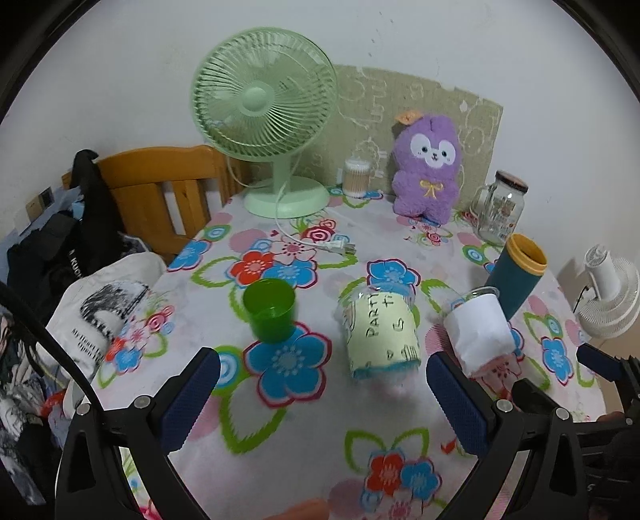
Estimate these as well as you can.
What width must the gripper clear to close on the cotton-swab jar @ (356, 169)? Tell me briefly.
5.5 cm wide.
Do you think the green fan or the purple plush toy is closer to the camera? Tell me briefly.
The green fan is the nearer one.
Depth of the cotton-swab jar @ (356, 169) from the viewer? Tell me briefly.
That's 46.3 cm.
